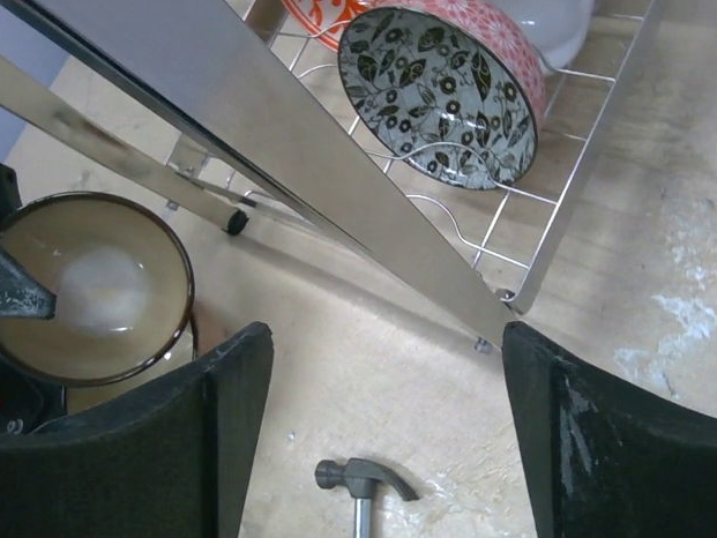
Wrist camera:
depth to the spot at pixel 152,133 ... 53 centimetres
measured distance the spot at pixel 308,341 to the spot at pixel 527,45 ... 24 centimetres
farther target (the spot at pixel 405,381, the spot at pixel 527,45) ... the spot at pixel 405,381
